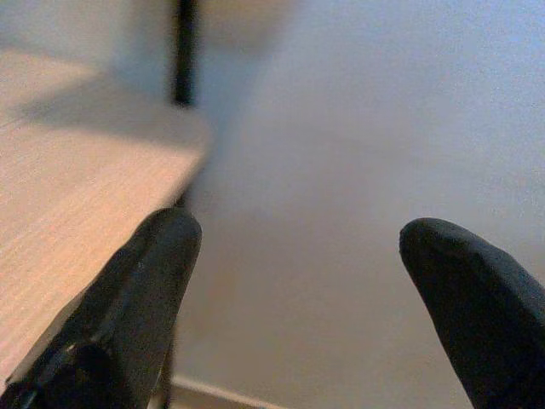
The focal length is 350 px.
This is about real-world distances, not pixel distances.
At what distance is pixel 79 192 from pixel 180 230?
0.141 meters

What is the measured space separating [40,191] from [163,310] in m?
0.160

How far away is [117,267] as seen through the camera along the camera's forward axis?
2.66 inches

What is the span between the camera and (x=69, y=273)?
15.1cm

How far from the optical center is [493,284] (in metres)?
0.067

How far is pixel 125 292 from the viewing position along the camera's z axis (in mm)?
62

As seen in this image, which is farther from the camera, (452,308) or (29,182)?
(29,182)

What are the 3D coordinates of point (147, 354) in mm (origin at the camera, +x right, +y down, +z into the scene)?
(-26, 30, 70)

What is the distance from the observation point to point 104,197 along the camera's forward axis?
0.651 feet

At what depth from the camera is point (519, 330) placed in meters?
0.060

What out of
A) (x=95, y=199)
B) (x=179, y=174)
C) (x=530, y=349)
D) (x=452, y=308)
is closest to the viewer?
(x=530, y=349)

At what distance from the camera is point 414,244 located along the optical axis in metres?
0.095

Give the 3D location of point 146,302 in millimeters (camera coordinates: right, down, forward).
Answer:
(-25, 19, 67)

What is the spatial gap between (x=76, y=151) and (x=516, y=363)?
25.4cm

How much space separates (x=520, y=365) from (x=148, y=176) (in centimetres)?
21.1

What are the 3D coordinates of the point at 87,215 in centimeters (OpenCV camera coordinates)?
(-9.9, 0.5, 18.3)

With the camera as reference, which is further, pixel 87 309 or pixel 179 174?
pixel 179 174

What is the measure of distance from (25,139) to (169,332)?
0.220 meters

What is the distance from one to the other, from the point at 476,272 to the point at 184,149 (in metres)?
0.230

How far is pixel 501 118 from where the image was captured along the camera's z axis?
33.6cm

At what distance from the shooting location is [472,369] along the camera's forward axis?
7.3 cm

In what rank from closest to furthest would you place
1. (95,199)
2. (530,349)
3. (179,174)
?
(530,349)
(95,199)
(179,174)

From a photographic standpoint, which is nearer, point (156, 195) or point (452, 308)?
point (452, 308)
